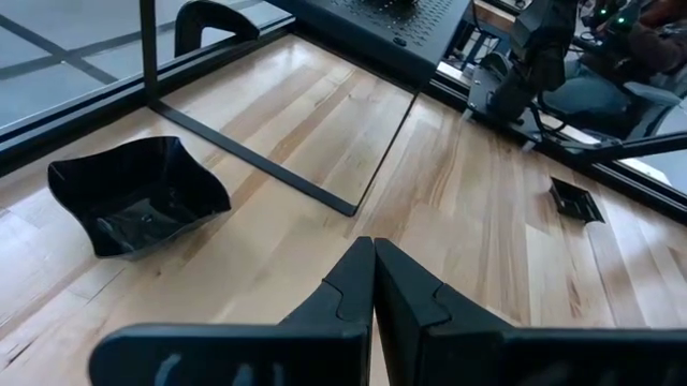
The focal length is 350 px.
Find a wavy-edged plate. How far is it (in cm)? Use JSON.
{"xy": [139, 198], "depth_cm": 25.9}
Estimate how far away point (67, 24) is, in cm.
182.1
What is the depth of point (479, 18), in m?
1.344
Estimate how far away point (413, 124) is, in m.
0.481
